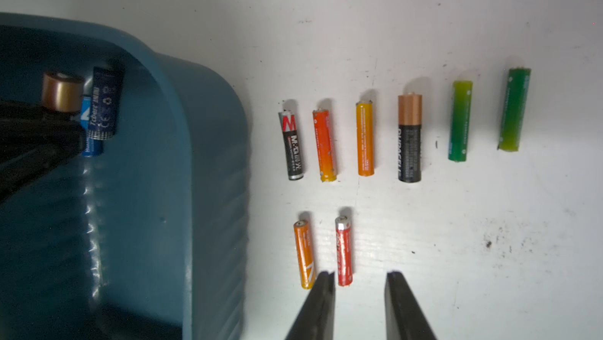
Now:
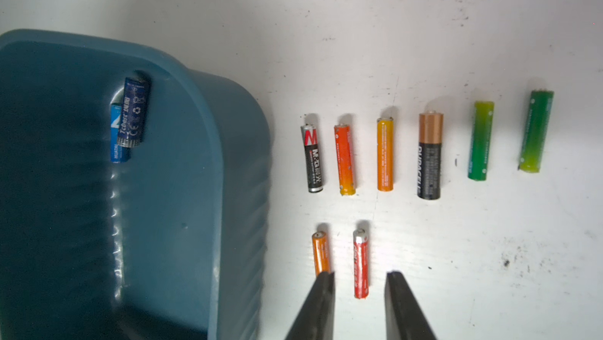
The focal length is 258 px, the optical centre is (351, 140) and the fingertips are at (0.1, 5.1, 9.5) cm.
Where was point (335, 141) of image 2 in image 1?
[314, 126]
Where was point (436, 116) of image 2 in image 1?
[415, 97]
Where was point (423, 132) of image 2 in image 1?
[402, 114]
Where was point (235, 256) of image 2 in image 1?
[210, 246]
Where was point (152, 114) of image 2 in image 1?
[125, 104]
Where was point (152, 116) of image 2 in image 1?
[124, 107]
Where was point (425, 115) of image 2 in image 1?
[404, 96]
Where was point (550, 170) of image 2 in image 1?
[529, 149]
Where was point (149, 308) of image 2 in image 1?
[128, 306]
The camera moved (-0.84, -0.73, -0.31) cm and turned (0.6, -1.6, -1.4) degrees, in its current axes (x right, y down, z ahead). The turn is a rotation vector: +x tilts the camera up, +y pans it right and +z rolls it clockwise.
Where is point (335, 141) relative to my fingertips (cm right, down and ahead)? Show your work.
In image 1: (314, 126)
Lens distortion: small
With the camera's turn undone = (314, 126) rotated by (-0.6, 1.6, 1.4) degrees = (322, 128)
Shift in x = 322 − 335 = -13 px
Pixels from centre = 322 − 351 = -29 px
Depth = (focal length × move right − pixels from centre × move ahead) / shift = (258 × (-0.84) − (-29) × (-0.31)) / (-13) = (-216.72 − 8.99) / (-13) = -225.71 / (-13) = 17.4 cm
Right of the camera = (x − centre x) × depth / focal length = (335 − 351) × 17.4 / 258 = -1.1 cm
Down from the camera = (y − centre y) × depth / focal length = (141 − 140) × 17.4 / 258 = 0.1 cm
From the fingertips = (right, down, depth) − fingertips = (-1.1, 0.1, 17.4) − (0.1, 5.1, 9.5) = (-1.2, -5.0, 7.9) cm
If I closed now, would that point be between the fingertips? no
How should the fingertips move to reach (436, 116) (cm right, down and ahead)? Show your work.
In image 1: (415, 97)
Lens distortion: small, but non-square pixels can throw off triangulation
Estimated depth ≈ 14.7 cm
Right of the camera = (x − centre x) × depth / focal length = (436 − 351) × 14.7 / 258 = 4.8 cm
Down from the camera = (y − centre y) × depth / focal length = (116 − 140) × 14.7 / 258 = -1.4 cm
From the fingertips = (right, down, depth) − fingertips = (4.8, -1.4, 14.7) − (0.1, 5.1, 9.5) = (4.7, -6.5, 5.2) cm
If I closed now, would that point be between the fingertips? no
